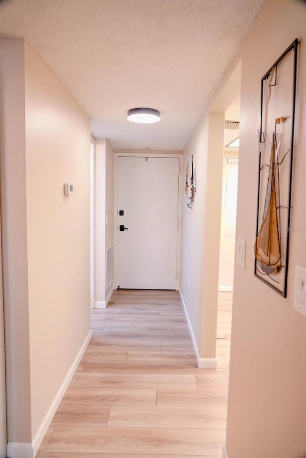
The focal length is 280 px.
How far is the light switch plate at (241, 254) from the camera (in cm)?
138.4
